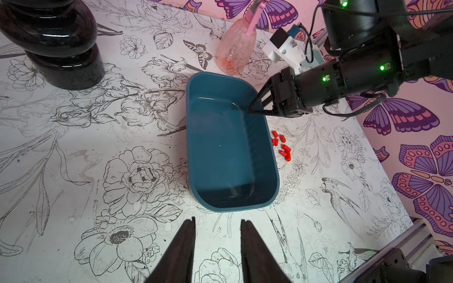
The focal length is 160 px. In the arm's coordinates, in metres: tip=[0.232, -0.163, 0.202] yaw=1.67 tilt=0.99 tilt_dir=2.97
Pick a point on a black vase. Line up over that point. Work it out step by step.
Black vase: at (52, 27)
Where the gripper would land: (174, 227)
Error right in the image ≈ -0.183 m
Error up in the image ≈ 0.202 m
Image right, in the arm's axes = (cos(yaw), sin(yaw)) = (cos(1.67), sin(1.67)) = (-0.099, 0.995)
Image up, in the arm's axes = (-sin(yaw), cos(yaw)) = (-0.995, -0.099)
Move = error right × image right + error up × image up = -0.183 × (-0.099, 0.995) + 0.202 × (-0.995, -0.099) = (-0.183, -0.202) m
New position = tip + move = (0.232, -0.163) + (-0.183, -0.202) = (0.049, -0.365) m
Length of the move = √((-0.183)² + (-0.202)²) = 0.273 m
Lined up before the move (within 0.02 m)? 0.273 ≥ 0.02, so no
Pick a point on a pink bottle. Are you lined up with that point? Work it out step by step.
Pink bottle: at (236, 45)
Where the gripper would land: (174, 227)
Error right in the image ≈ 0.080 m
Error up in the image ≈ 0.326 m
Image right, in the arm's axes = (cos(yaw), sin(yaw)) = (cos(1.67), sin(1.67)) = (-0.099, 0.995)
Image up, in the arm's axes = (-sin(yaw), cos(yaw)) = (-0.995, -0.099)
Move = error right × image right + error up × image up = 0.080 × (-0.099, 0.995) + 0.326 × (-0.995, -0.099) = (-0.332, 0.047) m
New position = tip + move = (0.232, -0.163) + (-0.332, 0.047) = (-0.100, -0.116) m
Length of the move = √((-0.332)² + 0.047²) = 0.335 m
Lined up (within 0.02 m)? 0.335 ≥ 0.02, so no
